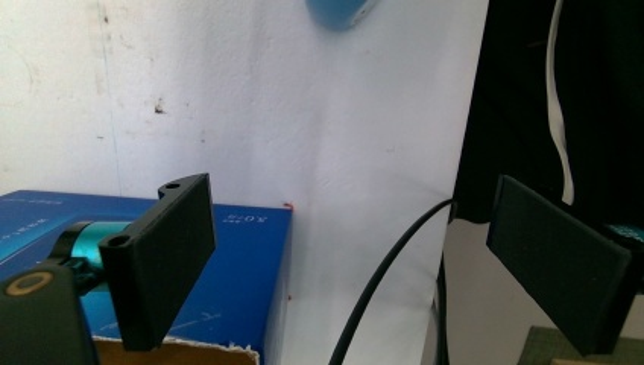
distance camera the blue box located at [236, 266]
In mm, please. 203
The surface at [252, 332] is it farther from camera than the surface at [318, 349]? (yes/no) No.
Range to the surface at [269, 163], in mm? 285
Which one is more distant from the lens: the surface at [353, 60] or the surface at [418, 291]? surface at [418, 291]
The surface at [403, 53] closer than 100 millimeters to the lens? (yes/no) No.
